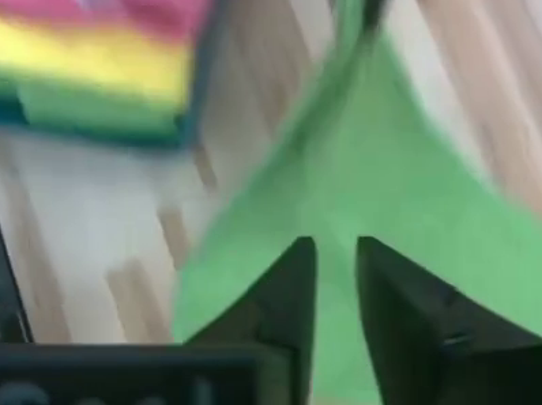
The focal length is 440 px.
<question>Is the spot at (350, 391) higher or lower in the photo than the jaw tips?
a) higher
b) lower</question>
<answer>b)</answer>
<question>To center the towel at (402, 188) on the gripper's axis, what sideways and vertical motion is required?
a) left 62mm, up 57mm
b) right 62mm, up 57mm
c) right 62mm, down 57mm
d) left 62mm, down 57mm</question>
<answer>c)</answer>
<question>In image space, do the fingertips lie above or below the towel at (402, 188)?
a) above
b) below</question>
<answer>b)</answer>
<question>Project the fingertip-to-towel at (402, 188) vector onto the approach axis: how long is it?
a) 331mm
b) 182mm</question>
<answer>b)</answer>
